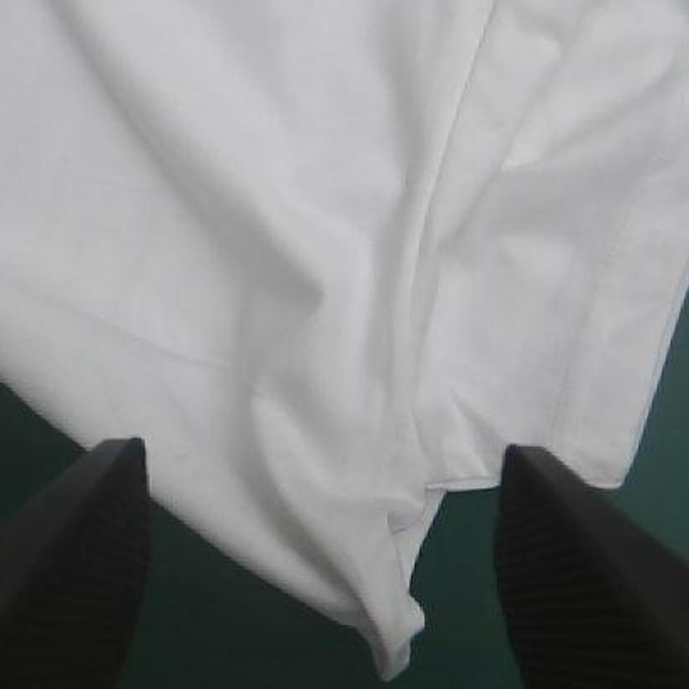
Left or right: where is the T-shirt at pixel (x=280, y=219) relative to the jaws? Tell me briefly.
To reach the T-shirt at pixel (x=280, y=219), the hand has to go left.
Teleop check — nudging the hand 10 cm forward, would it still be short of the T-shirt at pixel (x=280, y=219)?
Yes
